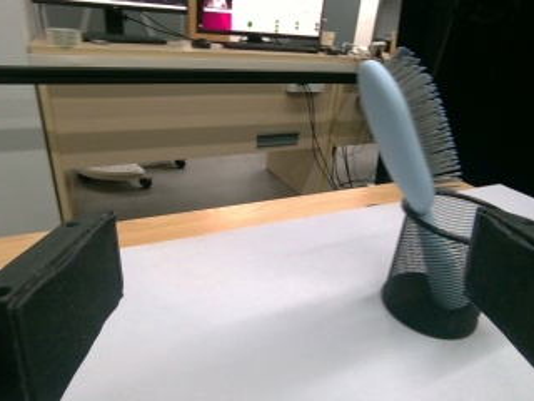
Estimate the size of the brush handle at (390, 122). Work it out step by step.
True size ~ 12.1 cm
Endpoints: (369, 60), (422, 215)
Size in pixels = sqrt((422 - 369)**2 + (215 - 60)**2) = 164 px
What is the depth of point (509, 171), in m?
1.362
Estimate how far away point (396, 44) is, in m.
1.380
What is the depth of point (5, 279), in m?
0.060
